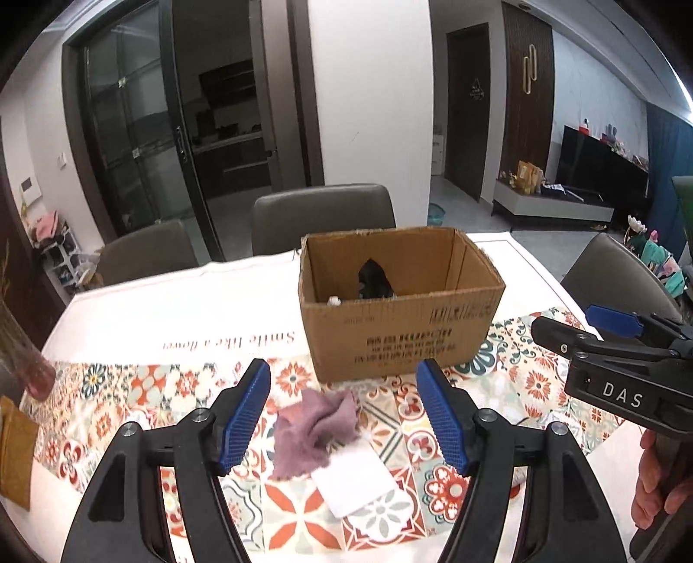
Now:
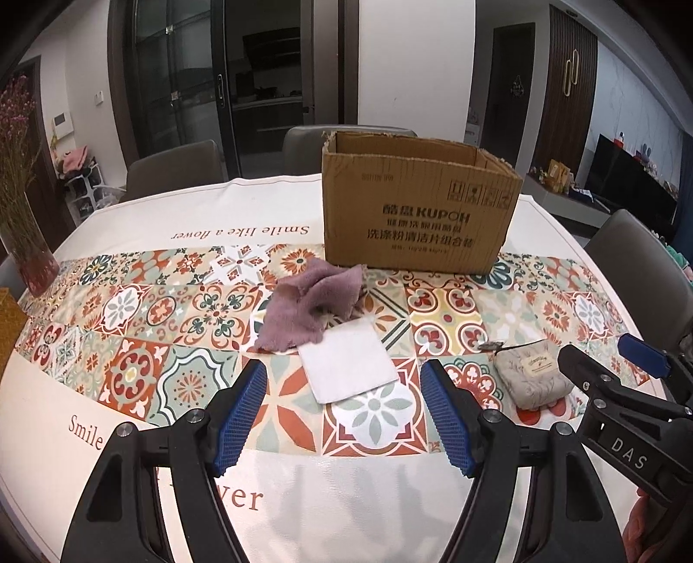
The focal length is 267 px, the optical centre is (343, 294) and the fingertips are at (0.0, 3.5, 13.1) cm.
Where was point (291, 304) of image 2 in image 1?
[296, 434]
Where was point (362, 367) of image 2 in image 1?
[366, 480]
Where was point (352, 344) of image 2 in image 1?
[355, 463]
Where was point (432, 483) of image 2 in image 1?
[432, 556]
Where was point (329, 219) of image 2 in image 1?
[315, 353]
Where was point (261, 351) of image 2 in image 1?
[280, 479]
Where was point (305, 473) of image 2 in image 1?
out of view
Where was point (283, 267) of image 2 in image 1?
[279, 388]
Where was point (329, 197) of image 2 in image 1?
[313, 337]
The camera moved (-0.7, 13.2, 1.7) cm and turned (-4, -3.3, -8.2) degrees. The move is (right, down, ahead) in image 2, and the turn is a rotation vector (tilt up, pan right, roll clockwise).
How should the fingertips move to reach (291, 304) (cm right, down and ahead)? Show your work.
Match in image 1: (296, 434)
Lens distortion: too large to triangulate
Depth by eye ≈ 29.2 cm
Right of the camera = (x - centre x) × depth / focal length = (291 - 343) × 29.2 / 267 = -5.7 cm
Down from the camera = (y - centre y) × depth / focal length = (304 - 294) × 29.2 / 267 = 1.1 cm
From the fingertips = (right, down, depth) - fingertips = (-5.7, 1.1, 29.2) - (0.0, 3.5, 13.1) = (-5.7, -2.4, 16.1) cm
Would closing now pinch that exact spot? no
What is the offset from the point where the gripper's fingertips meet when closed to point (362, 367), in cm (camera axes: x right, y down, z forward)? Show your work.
Match in image 1: (366, 480)
Lens distortion: too large to triangulate
Depth by eye ≈ 24.4 cm
Right of the camera = (x - centre x) × depth / focal length = (362 - 343) × 24.4 / 267 = 1.7 cm
Down from the camera = (y - centre y) × depth / focal length = (367 - 294) × 24.4 / 267 = 6.7 cm
From the fingertips = (right, down, depth) - fingertips = (1.7, 6.7, 24.4) - (0.0, 3.5, 13.1) = (1.7, 3.2, 11.3) cm
Would closing now pinch that exact spot? no
